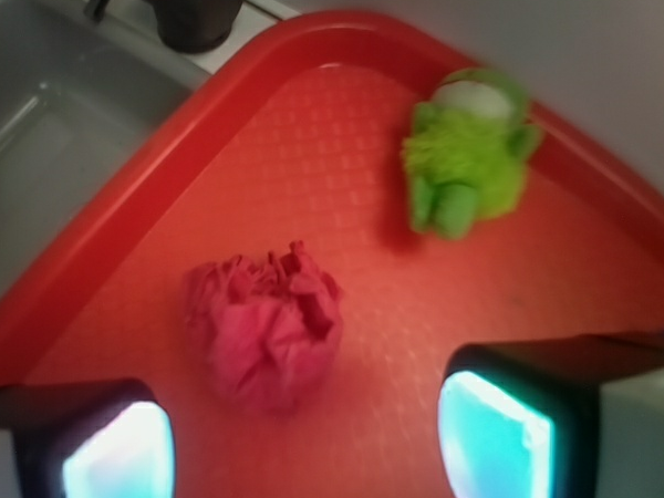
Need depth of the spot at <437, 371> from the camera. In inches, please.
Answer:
5.0 in
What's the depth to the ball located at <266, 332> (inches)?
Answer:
3.4 in
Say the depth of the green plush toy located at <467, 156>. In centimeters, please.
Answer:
12.1 cm
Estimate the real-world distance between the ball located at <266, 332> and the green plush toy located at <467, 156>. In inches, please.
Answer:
3.4 in
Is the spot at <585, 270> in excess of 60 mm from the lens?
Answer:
yes
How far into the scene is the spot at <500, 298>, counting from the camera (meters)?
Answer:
0.139 m
